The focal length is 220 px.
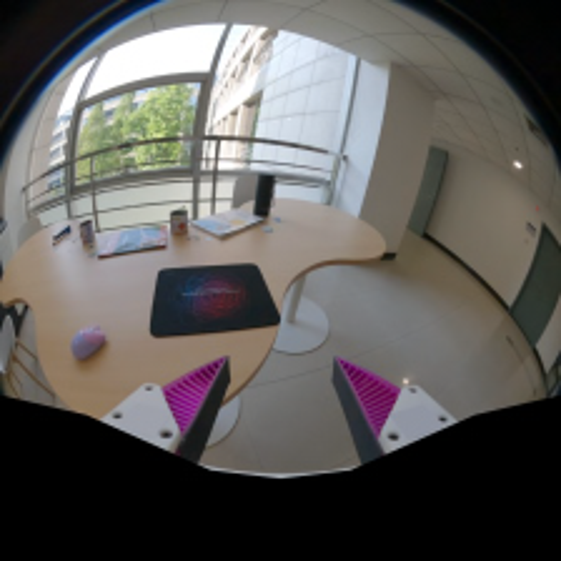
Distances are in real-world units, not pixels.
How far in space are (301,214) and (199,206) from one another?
1.308m

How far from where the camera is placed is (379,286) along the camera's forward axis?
213.7 cm

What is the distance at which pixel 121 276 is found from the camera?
1.691ft

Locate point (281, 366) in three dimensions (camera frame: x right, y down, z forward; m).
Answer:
(0.005, 0.513, 1.223)

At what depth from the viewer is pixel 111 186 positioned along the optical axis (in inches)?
58.54

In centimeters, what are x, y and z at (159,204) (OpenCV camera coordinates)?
(-119.9, -74.5, 182.4)

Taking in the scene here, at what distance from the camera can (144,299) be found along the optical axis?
46.7cm

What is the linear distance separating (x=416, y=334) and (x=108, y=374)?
6.659 ft

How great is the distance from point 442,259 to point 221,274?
4.289 m

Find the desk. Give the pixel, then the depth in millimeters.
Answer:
(326, 246), 878 millimeters

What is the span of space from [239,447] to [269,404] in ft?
0.965

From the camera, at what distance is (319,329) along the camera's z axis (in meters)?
1.500

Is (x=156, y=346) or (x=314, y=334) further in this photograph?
(x=314, y=334)

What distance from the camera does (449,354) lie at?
141.4 centimetres

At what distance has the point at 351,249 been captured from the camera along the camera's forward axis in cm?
90.6

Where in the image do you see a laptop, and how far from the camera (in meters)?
(231, 221), 0.905 meters

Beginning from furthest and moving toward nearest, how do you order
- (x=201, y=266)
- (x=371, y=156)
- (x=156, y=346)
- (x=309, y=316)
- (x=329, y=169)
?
(x=329, y=169) > (x=371, y=156) > (x=309, y=316) > (x=201, y=266) > (x=156, y=346)

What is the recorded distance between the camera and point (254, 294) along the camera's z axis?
557mm

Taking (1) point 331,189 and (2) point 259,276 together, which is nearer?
(2) point 259,276
